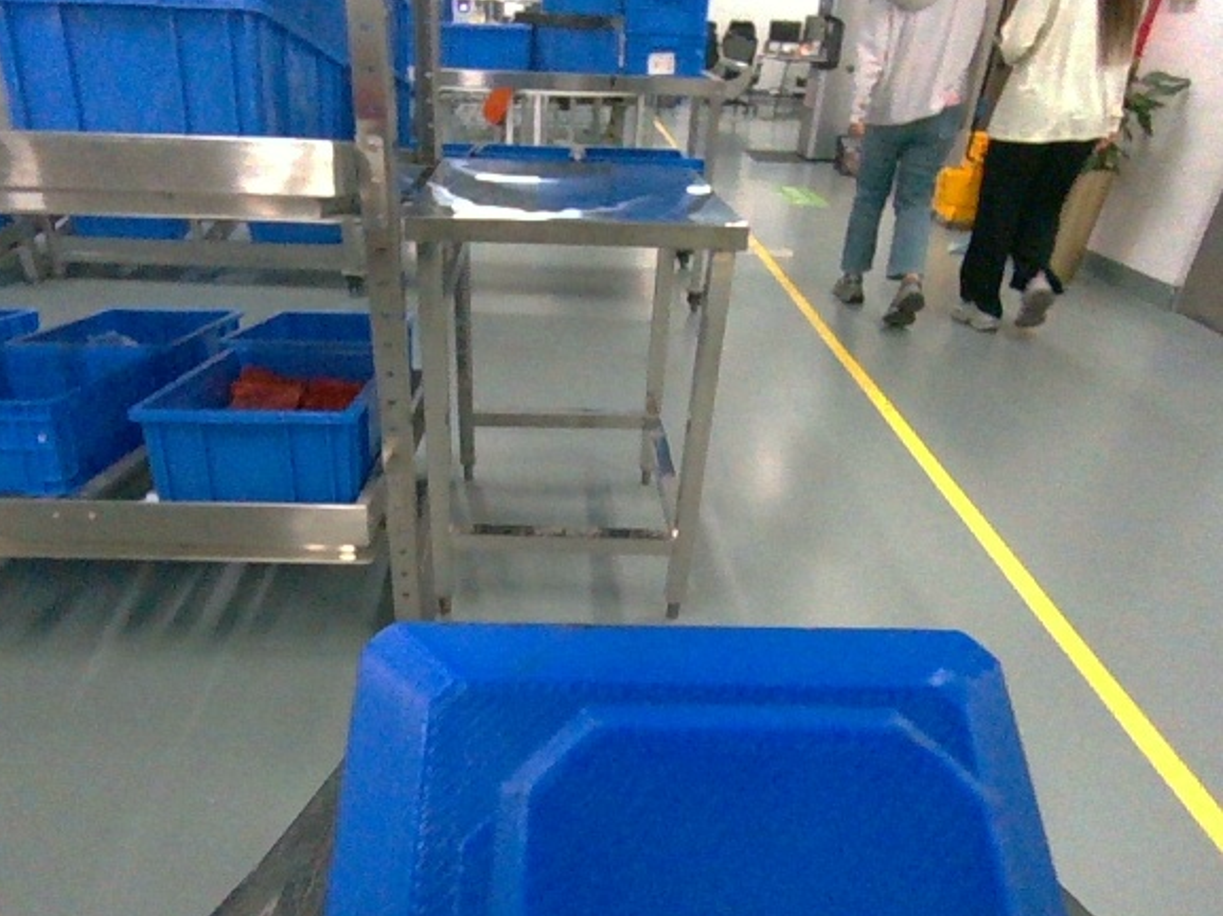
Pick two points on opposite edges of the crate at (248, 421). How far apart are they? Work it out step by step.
Actual size ~ 37.2 cm
Endpoints: (134, 419), (375, 425)
Size in the image = sqrt((375 - 134)**2 + (425 - 419)**2) = 241 px
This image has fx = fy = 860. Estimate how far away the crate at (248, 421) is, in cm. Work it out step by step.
Distance = focal length * actual size / size in the image = 860 * 37.2 / 241 = 132.7 cm
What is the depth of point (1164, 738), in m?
1.507
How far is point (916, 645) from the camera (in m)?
0.075
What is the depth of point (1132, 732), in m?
1.515
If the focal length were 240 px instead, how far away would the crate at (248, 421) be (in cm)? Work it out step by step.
Distance = focal length * actual size / size in the image = 240 * 37.2 / 241 = 37.0 cm
